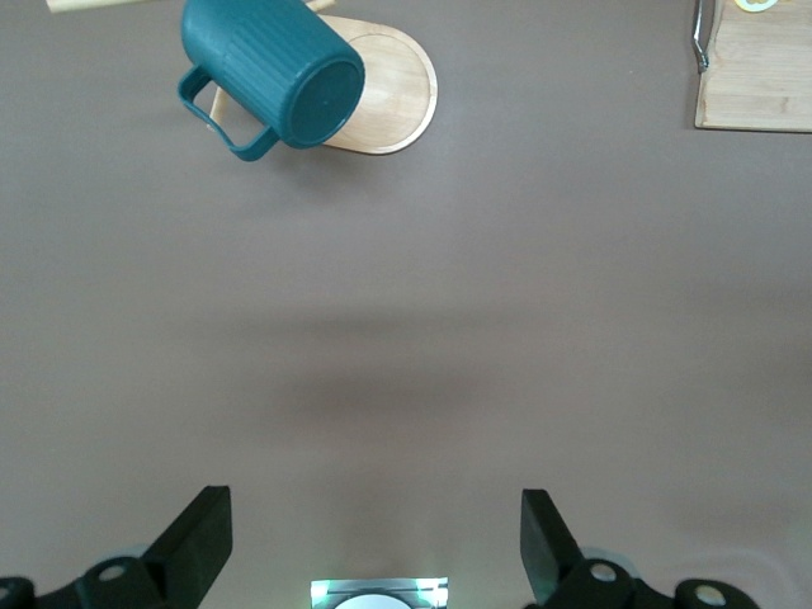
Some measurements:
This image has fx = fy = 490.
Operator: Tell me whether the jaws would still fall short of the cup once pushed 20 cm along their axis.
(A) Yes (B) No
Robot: (B) No
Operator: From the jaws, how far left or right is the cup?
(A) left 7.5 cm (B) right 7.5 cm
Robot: (A) left 7.5 cm
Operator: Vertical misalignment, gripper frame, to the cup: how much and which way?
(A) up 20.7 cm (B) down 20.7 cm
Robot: (A) up 20.7 cm
